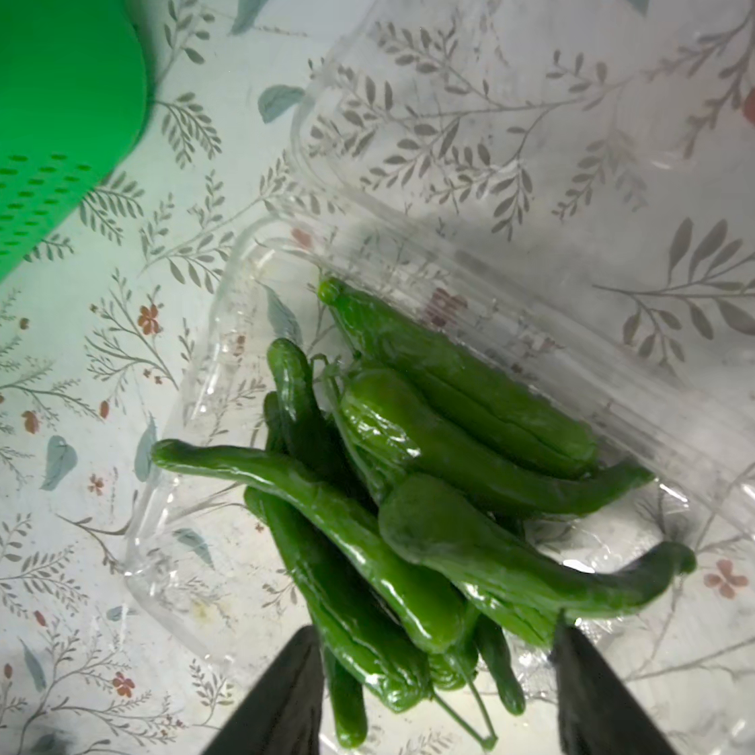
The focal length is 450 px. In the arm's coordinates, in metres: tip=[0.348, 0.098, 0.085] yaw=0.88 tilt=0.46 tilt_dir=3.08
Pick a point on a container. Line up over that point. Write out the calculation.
Container: pixel (626, 189)
Going straight down, the gripper lands at: (503, 520)
Gap right in the picture ~ 0.038 m
Gap up in the picture ~ 0.108 m
Picture right, in the arm's axes = (cos(yaw), sin(yaw)) = (cos(0.88), sin(0.88)) = (0.637, 0.771)
Picture up, in the arm's axes = (-sin(yaw), cos(yaw)) = (-0.771, 0.637)
Move = gap right * picture right + gap up * picture up = 0.038 * (0.637, 0.771) + 0.108 * (-0.771, 0.637) = (-0.059, 0.098) m
Target = tip + move = (0.348, 0.098) + (-0.059, 0.098) = (0.289, 0.196) m
Length of the move = sqrt((-0.059)**2 + 0.098**2) = 0.114 m
Already lined up (within 0.02 m)? 0.114 >= 0.02, so no
